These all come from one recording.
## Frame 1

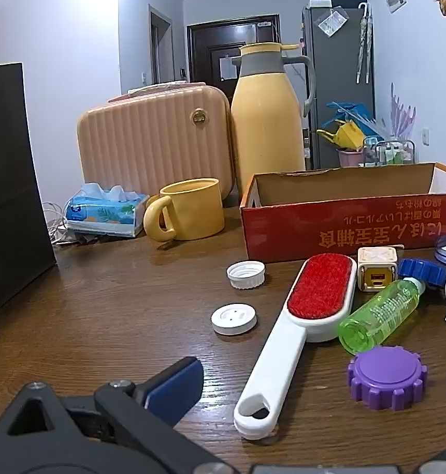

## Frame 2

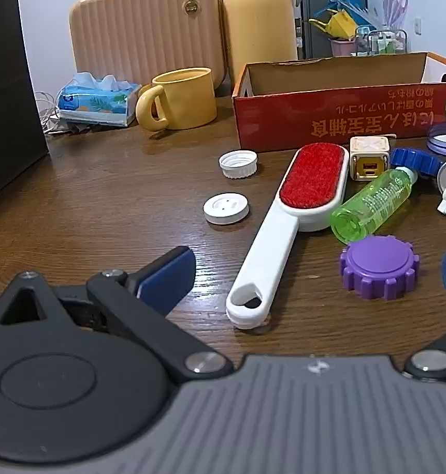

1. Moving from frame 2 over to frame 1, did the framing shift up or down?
Up.
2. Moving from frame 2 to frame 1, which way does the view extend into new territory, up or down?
Up.
